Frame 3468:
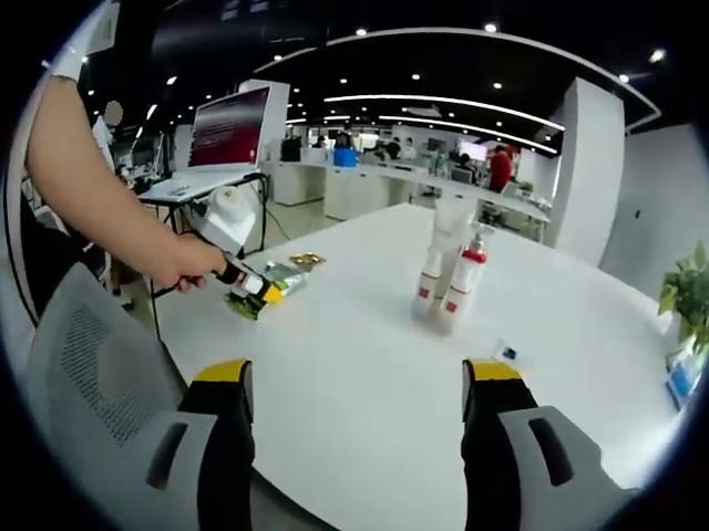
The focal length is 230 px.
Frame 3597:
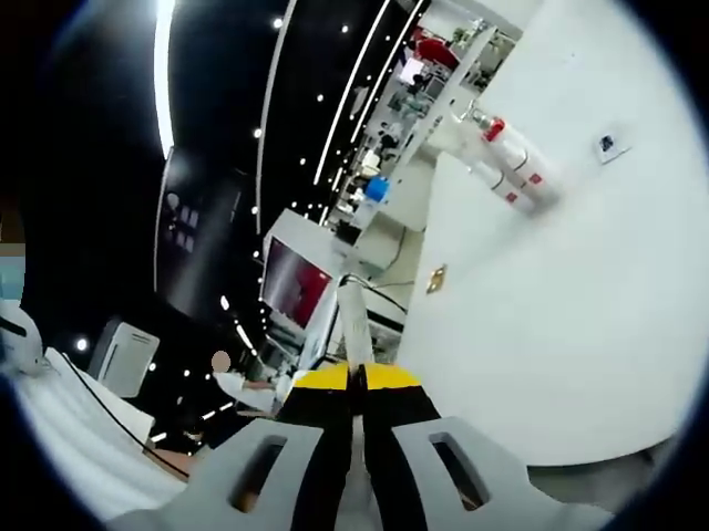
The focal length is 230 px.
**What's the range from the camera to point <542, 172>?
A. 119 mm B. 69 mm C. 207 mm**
C

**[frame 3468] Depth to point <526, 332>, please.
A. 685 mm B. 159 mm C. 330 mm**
C

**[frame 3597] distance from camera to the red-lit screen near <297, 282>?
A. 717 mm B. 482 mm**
A

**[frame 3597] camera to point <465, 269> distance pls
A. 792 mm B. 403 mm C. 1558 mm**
B

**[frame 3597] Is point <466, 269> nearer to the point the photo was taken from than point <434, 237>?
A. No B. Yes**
B

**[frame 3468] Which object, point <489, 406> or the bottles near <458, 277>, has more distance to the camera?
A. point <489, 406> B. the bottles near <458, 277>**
B

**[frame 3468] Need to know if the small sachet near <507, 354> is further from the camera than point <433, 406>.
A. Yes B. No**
A

